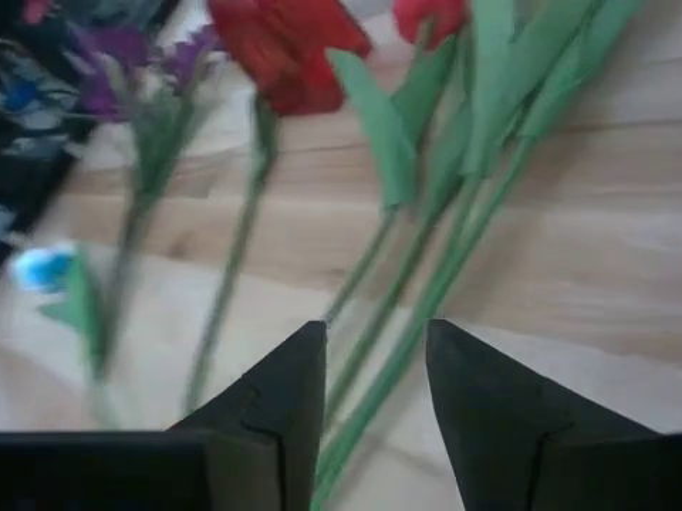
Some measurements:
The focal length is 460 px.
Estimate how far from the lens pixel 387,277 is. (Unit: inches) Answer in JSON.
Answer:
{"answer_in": 6.9}
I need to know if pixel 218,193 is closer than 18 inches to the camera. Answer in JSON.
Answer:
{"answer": true}
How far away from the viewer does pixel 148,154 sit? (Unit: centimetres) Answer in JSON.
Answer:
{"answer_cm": 34.4}
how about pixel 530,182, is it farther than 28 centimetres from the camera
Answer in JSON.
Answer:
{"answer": false}
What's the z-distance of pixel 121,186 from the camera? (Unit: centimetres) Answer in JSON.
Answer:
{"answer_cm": 36.7}
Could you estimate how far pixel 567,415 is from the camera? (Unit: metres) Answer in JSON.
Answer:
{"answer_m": 0.063}
